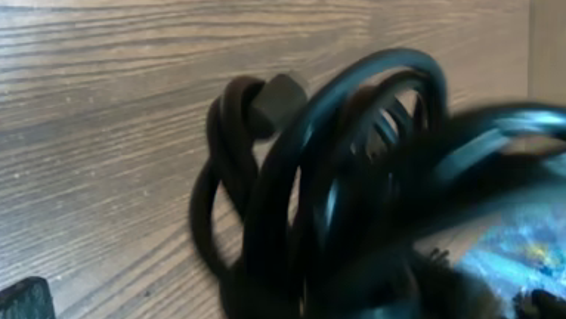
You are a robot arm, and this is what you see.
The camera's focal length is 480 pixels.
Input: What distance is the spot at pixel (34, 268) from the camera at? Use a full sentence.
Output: The spot at pixel (34, 268) lies at roughly 10.4 inches from the camera.
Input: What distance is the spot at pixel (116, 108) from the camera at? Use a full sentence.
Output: The spot at pixel (116, 108) lies at roughly 11.3 inches from the camera.
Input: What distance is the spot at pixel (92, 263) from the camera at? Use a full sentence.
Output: The spot at pixel (92, 263) lies at roughly 11.4 inches from the camera.
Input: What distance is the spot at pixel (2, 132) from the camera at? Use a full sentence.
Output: The spot at pixel (2, 132) lies at roughly 9.6 inches from the camera.
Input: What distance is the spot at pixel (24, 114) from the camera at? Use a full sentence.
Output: The spot at pixel (24, 114) lies at roughly 9.8 inches from the camera.
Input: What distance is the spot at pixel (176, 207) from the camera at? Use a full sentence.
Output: The spot at pixel (176, 207) lies at roughly 13.0 inches from the camera.
